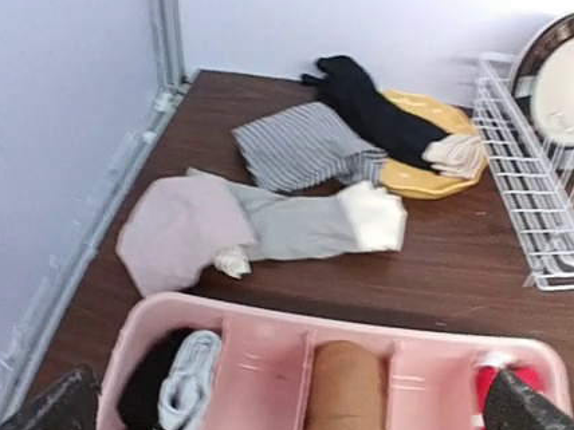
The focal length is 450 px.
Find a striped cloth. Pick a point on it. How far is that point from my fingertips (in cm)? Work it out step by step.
Where the fingertips would meet: pixel (292, 400), depth ≈ 9.3 cm
Striped cloth: pixel (297, 148), depth ≈ 49.0 cm
Ahead = object depth − fingertip depth = 49.0 − 9.3 = 39.7 cm
Right of the fingertips ≈ 0.9 cm
Down from the fingertips ≈ -7.7 cm
Total distance = √(ahead² + right² + down²) = √(39.7² + 0.9² + (-7.7)²) = 40.4 cm
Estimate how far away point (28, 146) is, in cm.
36.8
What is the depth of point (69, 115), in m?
0.43
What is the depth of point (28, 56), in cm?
34.8
